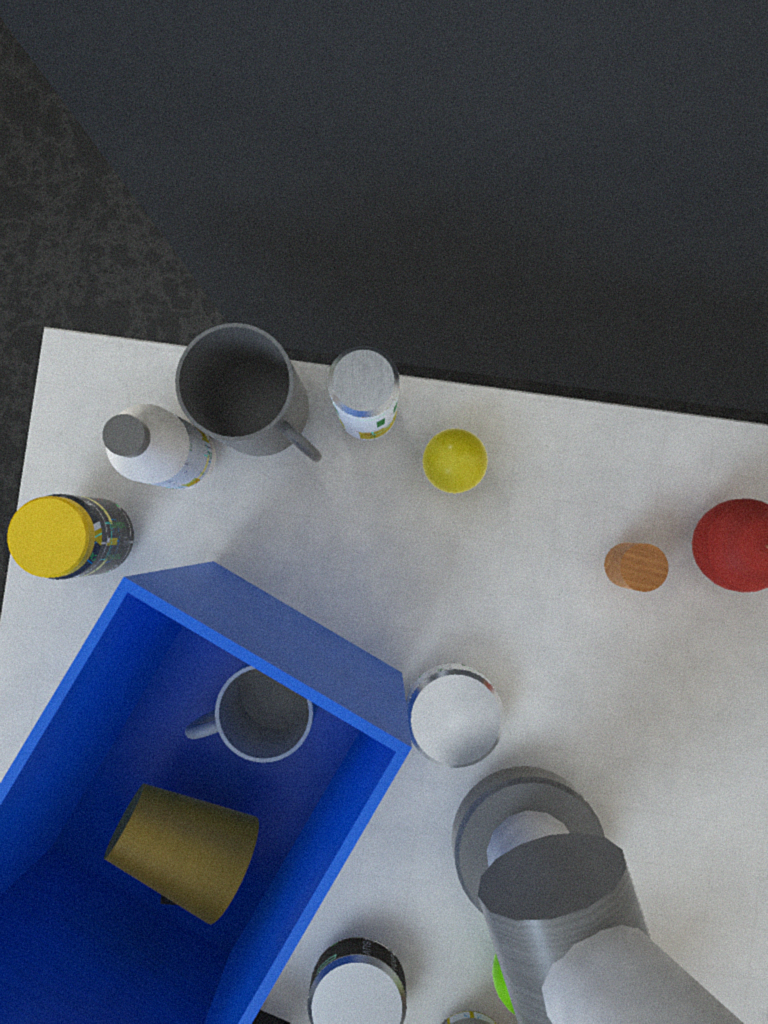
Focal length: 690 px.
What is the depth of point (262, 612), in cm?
54.1
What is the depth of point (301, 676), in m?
0.426
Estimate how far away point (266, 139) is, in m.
0.659
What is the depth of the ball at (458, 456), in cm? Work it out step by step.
True span ≈ 5.4 cm
Endpoints: (432, 483), (477, 438)
Span in pixels = √((477 - 432)² + (483 - 438)²) = 64 px
Distance from the camera = focal length × true span / span in pixels = 690 × 5.4 / 64 = 58.2 cm
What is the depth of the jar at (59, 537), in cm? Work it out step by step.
True span ≈ 10.4 cm
Endpoints: (7, 537), (133, 537)
Span in pixels = 133 - 7 = 126 px
Distance from the camera = focal length × true span / span in pixels = 690 × 10.4 / 126 = 57.0 cm
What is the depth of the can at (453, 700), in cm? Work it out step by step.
True span ≈ 8.7 cm
Endpoints: (449, 663), (462, 766)
Span in pixels = √((462 - 449)² + (766 - 663)²) = 104 px
Distance from the camera = focal length × true span / span in pixels = 690 × 8.7 / 104 = 57.7 cm
